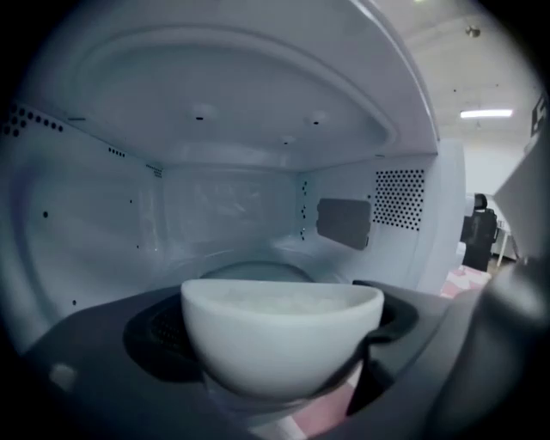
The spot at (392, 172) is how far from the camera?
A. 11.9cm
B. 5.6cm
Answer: A
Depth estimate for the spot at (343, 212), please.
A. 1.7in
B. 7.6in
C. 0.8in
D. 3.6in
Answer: B
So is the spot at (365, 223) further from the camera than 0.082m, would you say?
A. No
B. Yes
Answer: B
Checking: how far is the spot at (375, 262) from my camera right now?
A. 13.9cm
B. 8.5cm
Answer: A
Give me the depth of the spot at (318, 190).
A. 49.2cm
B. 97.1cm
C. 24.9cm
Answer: C
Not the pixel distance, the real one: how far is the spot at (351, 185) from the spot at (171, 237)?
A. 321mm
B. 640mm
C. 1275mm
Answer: A
